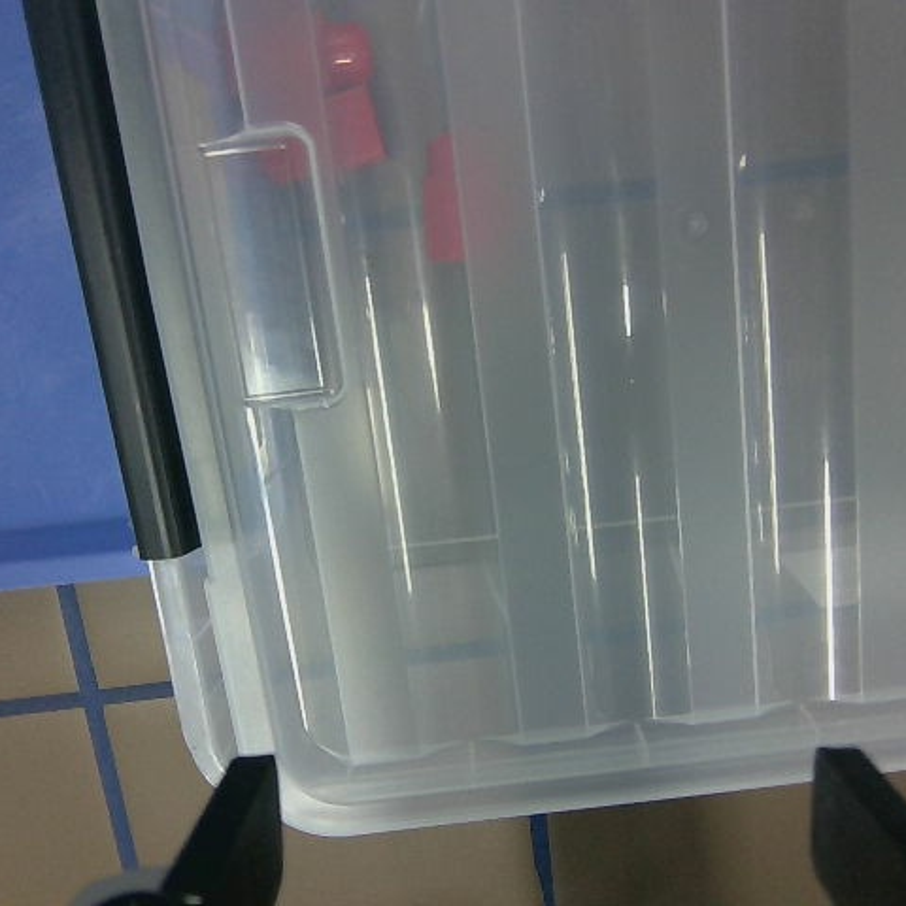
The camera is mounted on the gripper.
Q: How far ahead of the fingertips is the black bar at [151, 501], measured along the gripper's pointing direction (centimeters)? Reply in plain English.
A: Along where the gripper points, the separation between its tips and the black bar at [151, 501] is 11.8 cm.
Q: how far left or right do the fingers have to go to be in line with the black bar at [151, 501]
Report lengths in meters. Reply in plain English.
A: The left/right gap between the gripper fingers and the black bar at [151, 501] measures 0.114 m to the left.
